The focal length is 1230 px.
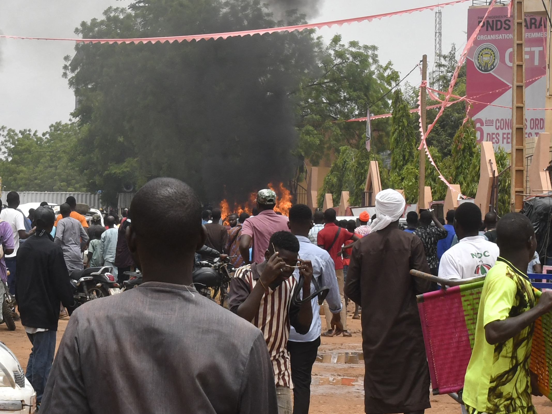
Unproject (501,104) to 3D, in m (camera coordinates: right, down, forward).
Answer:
(6.53, -3.02, 36.83)

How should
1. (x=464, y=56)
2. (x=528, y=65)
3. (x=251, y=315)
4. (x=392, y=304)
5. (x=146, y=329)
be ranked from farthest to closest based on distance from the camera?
(x=528, y=65) → (x=464, y=56) → (x=392, y=304) → (x=251, y=315) → (x=146, y=329)

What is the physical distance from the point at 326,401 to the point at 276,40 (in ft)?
97.5

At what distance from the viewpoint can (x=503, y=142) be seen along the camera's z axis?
36703 millimetres

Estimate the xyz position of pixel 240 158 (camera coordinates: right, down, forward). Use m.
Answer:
(-1.19, -1.63, 41.63)

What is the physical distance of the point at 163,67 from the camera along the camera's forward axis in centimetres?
4374

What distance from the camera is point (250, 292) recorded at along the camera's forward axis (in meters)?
6.38

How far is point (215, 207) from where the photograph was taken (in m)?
38.3

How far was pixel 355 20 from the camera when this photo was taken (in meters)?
19.1

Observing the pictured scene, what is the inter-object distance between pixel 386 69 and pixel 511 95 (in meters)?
19.8

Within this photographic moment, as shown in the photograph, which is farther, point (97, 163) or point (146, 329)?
point (97, 163)

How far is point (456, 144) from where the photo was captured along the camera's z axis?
38.5 m

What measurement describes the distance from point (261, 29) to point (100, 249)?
7.67 meters

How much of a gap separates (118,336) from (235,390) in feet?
0.90

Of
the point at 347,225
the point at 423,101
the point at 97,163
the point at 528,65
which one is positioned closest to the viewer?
the point at 347,225

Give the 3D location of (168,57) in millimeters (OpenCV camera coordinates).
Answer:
(-3806, -5315, 43382)

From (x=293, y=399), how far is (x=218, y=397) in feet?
19.8

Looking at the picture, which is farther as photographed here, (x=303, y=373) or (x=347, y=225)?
(x=347, y=225)

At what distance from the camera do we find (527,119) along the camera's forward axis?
156 ft

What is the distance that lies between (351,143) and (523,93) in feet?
118

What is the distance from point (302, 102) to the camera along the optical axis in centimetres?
4811

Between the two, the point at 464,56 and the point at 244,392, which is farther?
the point at 464,56

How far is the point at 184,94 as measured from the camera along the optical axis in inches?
1669
